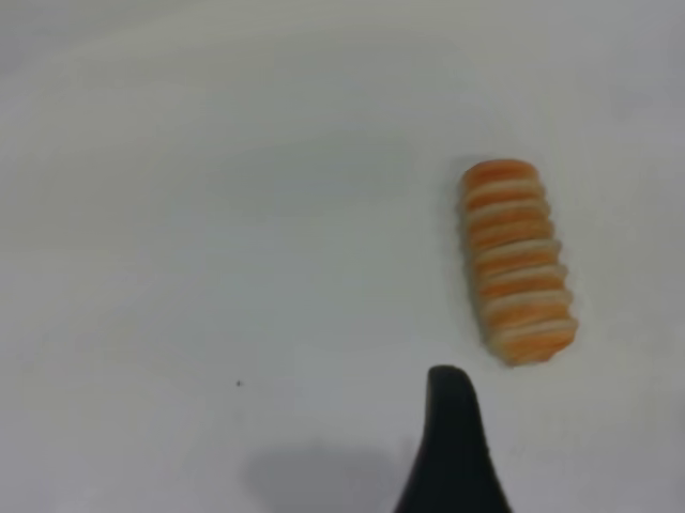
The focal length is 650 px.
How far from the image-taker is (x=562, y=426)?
454mm

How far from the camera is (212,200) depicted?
1.716 ft

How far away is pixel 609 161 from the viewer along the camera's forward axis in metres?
0.519

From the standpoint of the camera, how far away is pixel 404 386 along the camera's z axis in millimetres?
468

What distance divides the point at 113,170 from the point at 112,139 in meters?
0.029

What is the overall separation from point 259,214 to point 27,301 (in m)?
0.186

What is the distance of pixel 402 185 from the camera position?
20.49 inches

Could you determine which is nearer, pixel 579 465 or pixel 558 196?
pixel 579 465

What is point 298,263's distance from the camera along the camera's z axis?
1.648ft

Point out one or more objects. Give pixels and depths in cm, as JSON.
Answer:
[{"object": "bread", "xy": [518, 261], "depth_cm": 45.1}]

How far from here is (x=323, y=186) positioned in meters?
0.523

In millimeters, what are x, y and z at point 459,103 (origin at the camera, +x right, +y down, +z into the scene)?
(91, -134, 543)

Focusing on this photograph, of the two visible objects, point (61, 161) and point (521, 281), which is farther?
point (61, 161)

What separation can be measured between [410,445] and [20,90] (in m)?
0.438

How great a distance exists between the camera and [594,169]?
51.7 cm

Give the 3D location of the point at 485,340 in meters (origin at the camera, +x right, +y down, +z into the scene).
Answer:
(0.098, 0.055, 0.476)

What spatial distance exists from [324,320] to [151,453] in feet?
0.500

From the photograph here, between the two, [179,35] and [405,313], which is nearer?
[405,313]
